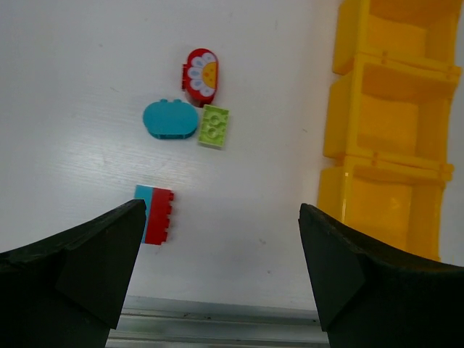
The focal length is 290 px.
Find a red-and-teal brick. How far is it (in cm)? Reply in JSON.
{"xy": [154, 214], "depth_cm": 31.9}
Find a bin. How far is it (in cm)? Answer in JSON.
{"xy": [384, 130], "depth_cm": 40.8}
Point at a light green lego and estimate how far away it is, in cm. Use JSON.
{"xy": [214, 125], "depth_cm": 35.2}
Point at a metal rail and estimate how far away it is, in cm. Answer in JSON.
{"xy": [217, 319], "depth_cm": 36.1}
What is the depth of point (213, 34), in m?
0.37
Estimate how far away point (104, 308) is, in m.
0.10
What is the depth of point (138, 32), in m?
0.36
